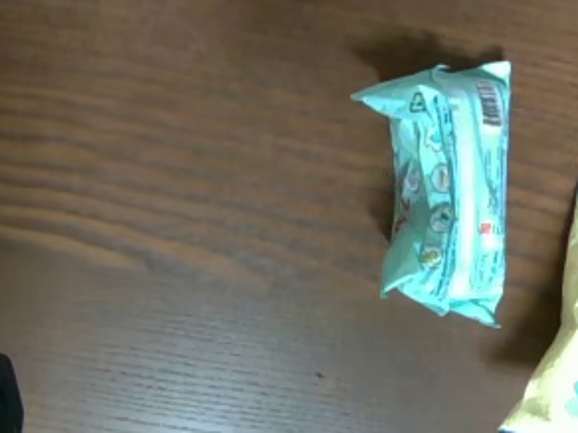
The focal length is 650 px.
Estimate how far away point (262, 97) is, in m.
0.319
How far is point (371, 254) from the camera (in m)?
0.318
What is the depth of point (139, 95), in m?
0.316
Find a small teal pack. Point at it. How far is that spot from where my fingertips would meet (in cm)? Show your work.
Where the fingertips would meet: pixel (317, 392), depth ≈ 9.5 cm
Small teal pack: pixel (444, 105), depth ≈ 28.1 cm
Ahead = object depth - fingertip depth = 28.1 - 9.5 = 18.6 cm
Right of the fingertips ≈ 5.3 cm
Down from the fingertips ≈ -6.0 cm
Straight-line distance = √(ahead² + right² + down²) = √(18.6² + 5.3² + (-6.0)²) = 20.2 cm
